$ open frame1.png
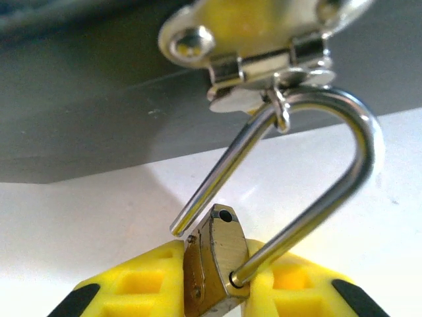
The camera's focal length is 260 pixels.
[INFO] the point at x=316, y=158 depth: 4.0 inches
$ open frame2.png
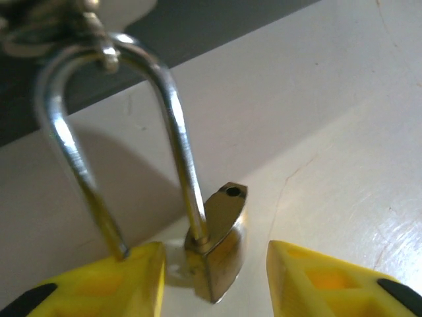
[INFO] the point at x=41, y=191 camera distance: 3.3 inches
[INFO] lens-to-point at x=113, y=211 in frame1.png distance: 4.7 inches
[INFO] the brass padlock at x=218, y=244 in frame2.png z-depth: 2.8 inches
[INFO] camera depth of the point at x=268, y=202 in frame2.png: 4.3 inches
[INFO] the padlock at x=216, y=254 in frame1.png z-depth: 2.8 inches
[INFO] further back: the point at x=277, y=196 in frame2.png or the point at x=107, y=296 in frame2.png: the point at x=277, y=196 in frame2.png
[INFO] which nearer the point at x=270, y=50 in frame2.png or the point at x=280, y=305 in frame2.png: the point at x=280, y=305 in frame2.png
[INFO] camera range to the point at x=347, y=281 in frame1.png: 2.5 inches
